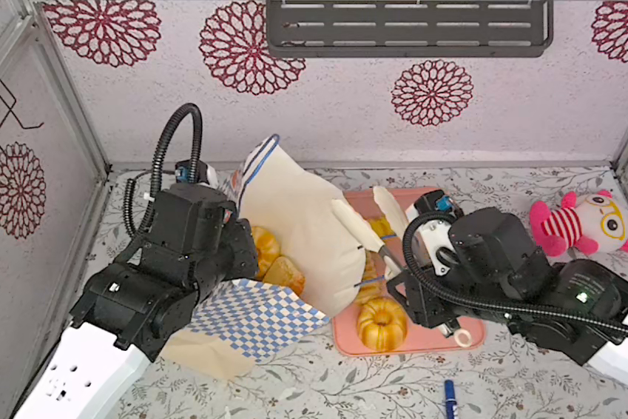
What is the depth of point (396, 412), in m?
0.89
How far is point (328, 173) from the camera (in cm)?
123.2
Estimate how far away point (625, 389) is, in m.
0.92
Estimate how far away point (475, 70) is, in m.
1.11
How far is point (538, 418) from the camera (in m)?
0.88
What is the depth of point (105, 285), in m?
0.48
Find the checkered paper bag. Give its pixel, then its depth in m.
(233, 326), 0.807 m
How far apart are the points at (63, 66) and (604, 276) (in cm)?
102.2
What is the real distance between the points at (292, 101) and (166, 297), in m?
0.74
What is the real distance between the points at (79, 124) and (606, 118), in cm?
112.7
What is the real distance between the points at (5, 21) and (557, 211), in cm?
105.2
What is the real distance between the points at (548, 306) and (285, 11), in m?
0.71
